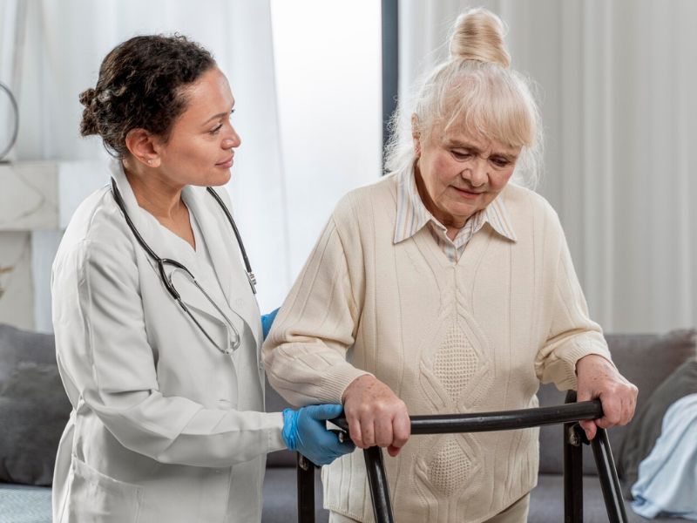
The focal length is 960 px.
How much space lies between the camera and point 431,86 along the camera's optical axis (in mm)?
1613

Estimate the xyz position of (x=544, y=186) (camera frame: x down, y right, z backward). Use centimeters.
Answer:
(-31, 82, -400)

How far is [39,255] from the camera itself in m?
4.16

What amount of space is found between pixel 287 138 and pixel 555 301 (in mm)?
2502

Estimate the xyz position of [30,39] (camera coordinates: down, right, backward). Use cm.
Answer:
(-95, -137, -412)

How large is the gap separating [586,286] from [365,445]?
2.80m

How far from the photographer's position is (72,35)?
4.07m

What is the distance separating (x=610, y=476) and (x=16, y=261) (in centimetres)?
333

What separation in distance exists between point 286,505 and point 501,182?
1.71m

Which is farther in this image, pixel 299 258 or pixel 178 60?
pixel 299 258

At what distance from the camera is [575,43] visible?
3924 mm

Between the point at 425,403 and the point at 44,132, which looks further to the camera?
the point at 44,132

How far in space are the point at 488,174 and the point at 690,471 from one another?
1.66 meters

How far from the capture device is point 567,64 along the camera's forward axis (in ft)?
12.9

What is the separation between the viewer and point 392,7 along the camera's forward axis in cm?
406

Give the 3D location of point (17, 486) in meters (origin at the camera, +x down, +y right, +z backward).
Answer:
(0.75, -1.11, -3.21)

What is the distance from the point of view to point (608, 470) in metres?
1.42

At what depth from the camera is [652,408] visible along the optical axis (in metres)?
3.05

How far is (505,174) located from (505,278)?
188 millimetres

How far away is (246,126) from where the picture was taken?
155 inches

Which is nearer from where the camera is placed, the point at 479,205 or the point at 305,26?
the point at 479,205
